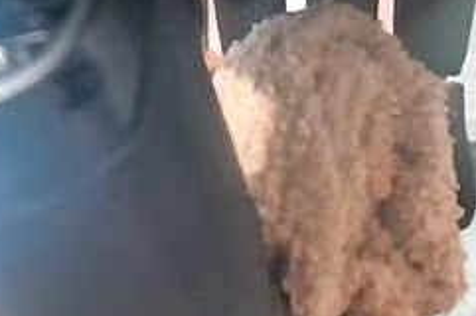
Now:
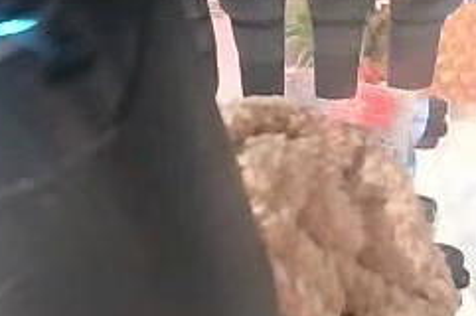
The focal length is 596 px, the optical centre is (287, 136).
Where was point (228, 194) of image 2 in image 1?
moved
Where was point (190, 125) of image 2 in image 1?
on the gripper
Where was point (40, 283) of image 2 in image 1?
moved
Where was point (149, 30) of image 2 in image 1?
on the gripper
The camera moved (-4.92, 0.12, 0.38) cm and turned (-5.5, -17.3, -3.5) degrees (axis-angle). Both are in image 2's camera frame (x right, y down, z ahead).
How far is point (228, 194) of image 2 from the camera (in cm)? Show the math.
In image 1: it moved, so can't triangulate
Estimated depth ≈ 6.0 cm
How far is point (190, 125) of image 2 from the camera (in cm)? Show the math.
In image 1: it moves with the camera, so can't triangulate
Estimated depth ≈ 5.5 cm
